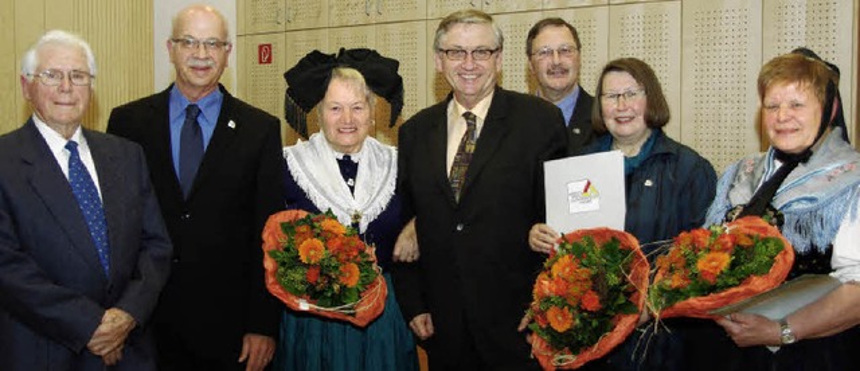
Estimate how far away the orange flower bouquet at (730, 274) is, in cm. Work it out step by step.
Edges: (649, 306), (788, 241)
Physical size ≈ 41.6 cm
Size in the image = √((788 − 649)² + (306 − 241)²) = 153 px
Focal length ≈ 810 px
Depth = focal length × physical size ÷ size in the image = 810 × 41.6 ÷ 153 = 220.2 cm
